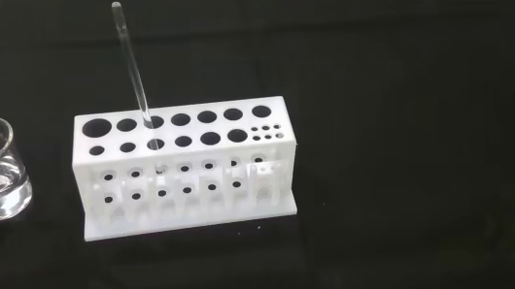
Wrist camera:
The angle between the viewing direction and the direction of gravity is 42°.
